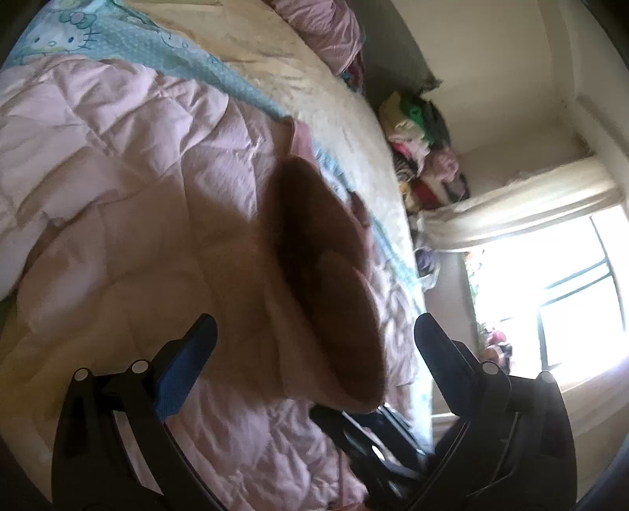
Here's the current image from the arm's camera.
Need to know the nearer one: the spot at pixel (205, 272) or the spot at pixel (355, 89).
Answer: The spot at pixel (205, 272)
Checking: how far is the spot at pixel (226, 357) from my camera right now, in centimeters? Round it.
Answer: Approx. 14 centimetres
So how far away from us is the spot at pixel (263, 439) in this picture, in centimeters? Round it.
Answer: Approx. 13 centimetres
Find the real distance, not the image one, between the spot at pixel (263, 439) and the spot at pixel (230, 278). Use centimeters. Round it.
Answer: Approx. 12 centimetres
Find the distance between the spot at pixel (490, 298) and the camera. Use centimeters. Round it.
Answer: Approx. 171 centimetres
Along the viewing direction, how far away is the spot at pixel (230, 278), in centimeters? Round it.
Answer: Approx. 16 centimetres
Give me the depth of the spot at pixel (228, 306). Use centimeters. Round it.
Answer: Approx. 16 centimetres
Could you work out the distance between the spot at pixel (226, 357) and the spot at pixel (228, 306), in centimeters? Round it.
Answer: Approx. 4 centimetres
